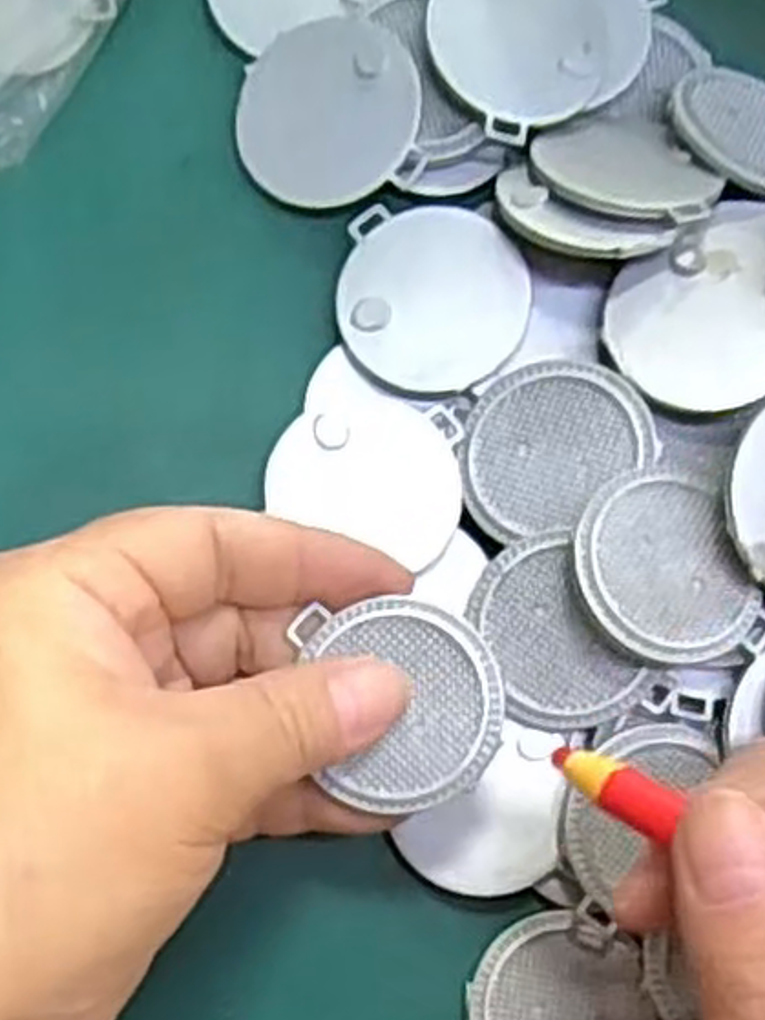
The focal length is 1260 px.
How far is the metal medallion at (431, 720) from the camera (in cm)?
23.9
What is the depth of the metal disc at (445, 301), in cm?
27.1
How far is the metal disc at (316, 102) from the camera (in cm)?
27.6
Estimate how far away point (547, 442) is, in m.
0.26
